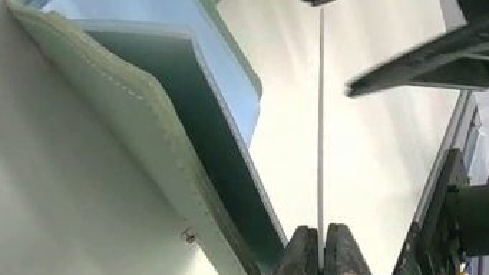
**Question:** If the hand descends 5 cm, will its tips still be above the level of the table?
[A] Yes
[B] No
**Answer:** [A]

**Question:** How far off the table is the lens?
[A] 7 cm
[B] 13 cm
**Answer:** [B]

